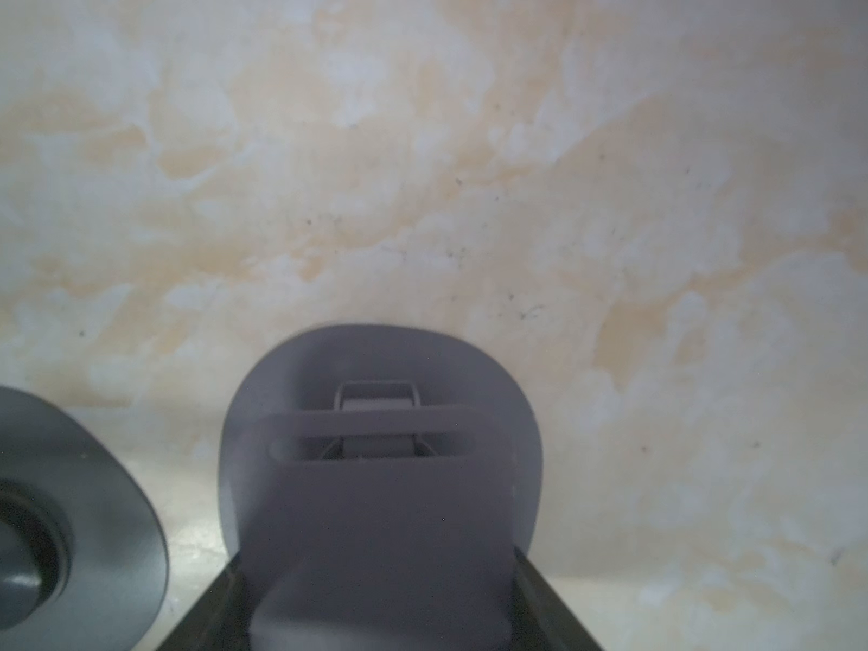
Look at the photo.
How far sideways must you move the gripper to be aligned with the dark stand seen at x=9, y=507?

0.098 metres to the left

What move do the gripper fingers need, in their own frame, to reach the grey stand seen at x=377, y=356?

0.002 metres to the left, then 0.046 metres up, then 0.016 metres forward

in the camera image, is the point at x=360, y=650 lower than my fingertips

yes

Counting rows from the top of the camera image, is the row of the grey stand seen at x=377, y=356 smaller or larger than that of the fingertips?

smaller

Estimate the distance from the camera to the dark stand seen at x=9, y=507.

~0.095 metres

